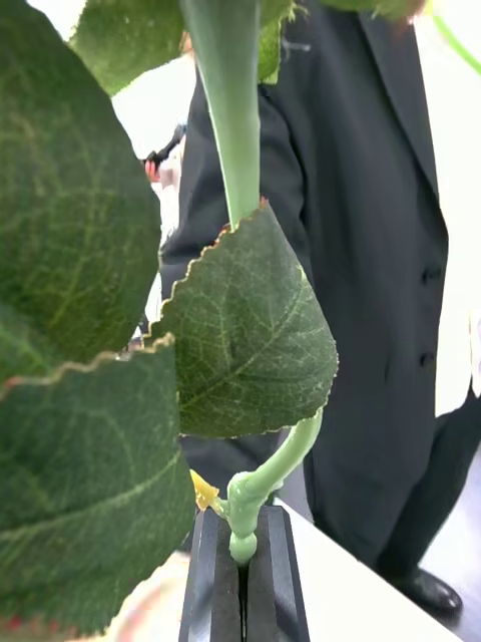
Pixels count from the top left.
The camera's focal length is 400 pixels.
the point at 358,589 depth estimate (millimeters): 467
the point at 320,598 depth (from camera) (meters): 0.461
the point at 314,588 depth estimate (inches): 18.6
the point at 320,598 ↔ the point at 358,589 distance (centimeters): 4.8
